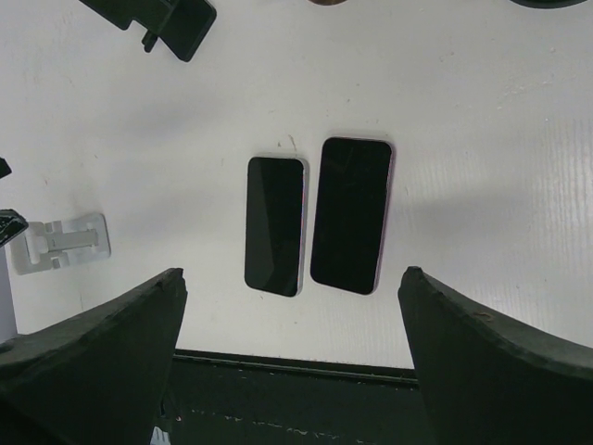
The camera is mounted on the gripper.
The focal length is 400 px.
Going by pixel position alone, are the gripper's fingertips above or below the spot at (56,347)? above
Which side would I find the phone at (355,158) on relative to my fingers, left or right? right
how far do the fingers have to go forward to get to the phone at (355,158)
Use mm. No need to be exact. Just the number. 207
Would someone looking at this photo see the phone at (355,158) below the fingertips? no
